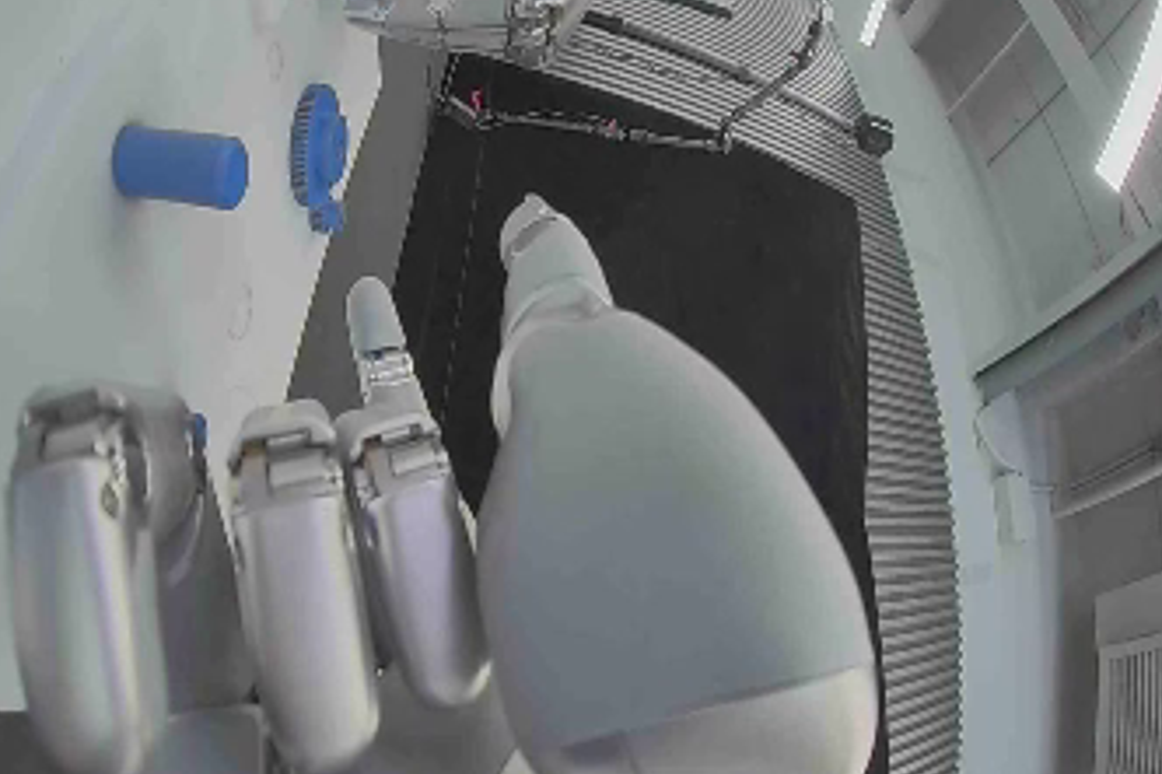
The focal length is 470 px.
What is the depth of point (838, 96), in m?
1.80
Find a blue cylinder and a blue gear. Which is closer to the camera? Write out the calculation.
Blue cylinder: pixel (176, 166), depth ≈ 9.8 cm
Blue gear: pixel (320, 131), depth ≈ 24.7 cm
Depths: 9.8 < 24.7
Answer: blue cylinder
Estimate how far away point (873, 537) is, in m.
1.16
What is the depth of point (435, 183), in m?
1.05
